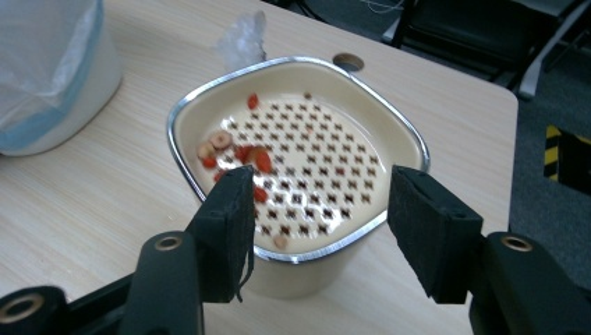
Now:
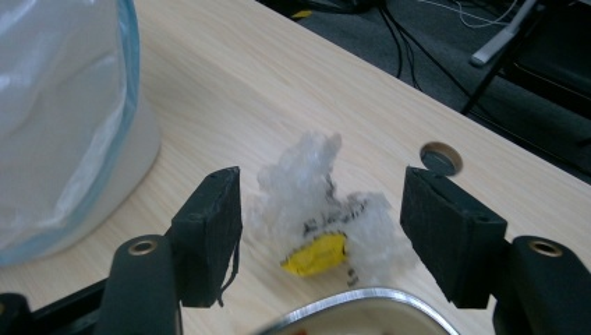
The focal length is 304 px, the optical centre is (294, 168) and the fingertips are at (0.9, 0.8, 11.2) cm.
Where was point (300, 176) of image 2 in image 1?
[240, 42]
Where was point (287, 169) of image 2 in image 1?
[230, 41]
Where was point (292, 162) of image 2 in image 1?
[232, 36]
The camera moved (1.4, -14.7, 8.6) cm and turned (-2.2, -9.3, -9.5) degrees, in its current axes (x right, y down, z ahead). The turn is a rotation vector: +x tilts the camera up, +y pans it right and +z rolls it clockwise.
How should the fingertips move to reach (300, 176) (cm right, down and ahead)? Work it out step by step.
In image 1: (240, 42)
Lens distortion: small
With the camera's turn undone = (240, 42) rotated by (2.2, 9.3, 9.5) degrees = (312, 26)
Disparity in y = 26 - 176 = -150 px
Pixels from centre = 26 - 168 = -142 px
Depth = (focal length * move down - pixels from centre * move ahead) / disparity = (304 * (-14.7) - (-142) * 8.6) / (-150) = (-4468.8 - (-1221.2)) / (-150) = -3247.6 / (-150) = 21.7 cm
Right of the camera = (x - centre x) * depth / focal length = (300 - 294) * 21.7 / 304 = 0.4 cm
Down from the camera = (y - centre y) * depth / focal length = (176 - 168) * 21.7 / 304 = 0.6 cm
Offset = (right, down, depth) - fingertips = (0.4, 0.6, 21.7) - (0.9, 0.8, 11.2) = (-0.5, -0.2, 10.5) cm
Between the fingers? no
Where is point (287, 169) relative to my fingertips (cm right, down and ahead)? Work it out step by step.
In image 1: (230, 41)
Lens distortion: small
With the camera's turn undone = (230, 41) rotated by (2.2, 9.3, 9.5) degrees = (302, 24)
Disparity in y = 24 - 169 = -145 px
Pixels from centre = 24 - 168 = -144 px
Depth = (focal length * move down - pixels from centre * move ahead) / disparity = (304 * (-14.7) - (-144) * 8.6) / (-145) = (-4468.8 - (-1238.4)) / (-145) = -3230.4 / (-145) = 22.3 cm
Right of the camera = (x - centre x) * depth / focal length = (287 - 294) * 22.3 / 304 = -0.5 cm
Down from the camera = (y - centre y) * depth / focal length = (169 - 168) * 22.3 / 304 = 0.1 cm
Offset = (right, down, depth) - fingertips = (-0.5, 0.1, 22.3) - (0.9, 0.8, 11.2) = (-1.4, -0.7, 11.1) cm
Between the fingers? no
